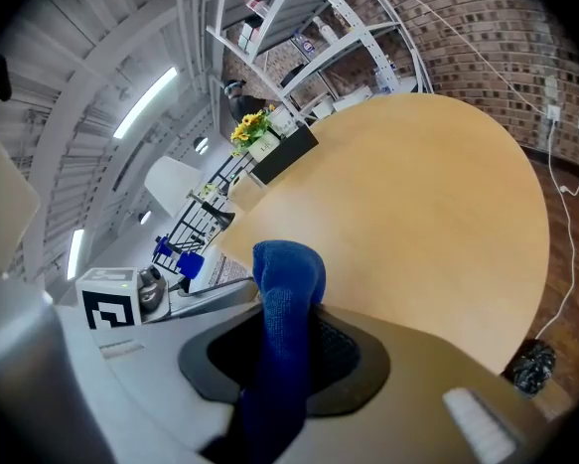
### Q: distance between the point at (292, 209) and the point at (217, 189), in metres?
I'd say 2.61 metres.

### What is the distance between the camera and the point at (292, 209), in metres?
It's roughly 0.33 metres from the lens.

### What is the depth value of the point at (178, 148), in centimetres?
About 335 centimetres from the camera.

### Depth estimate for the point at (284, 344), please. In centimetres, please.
Around 7 centimetres.

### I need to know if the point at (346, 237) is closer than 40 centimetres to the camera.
yes

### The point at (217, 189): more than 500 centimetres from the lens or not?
no

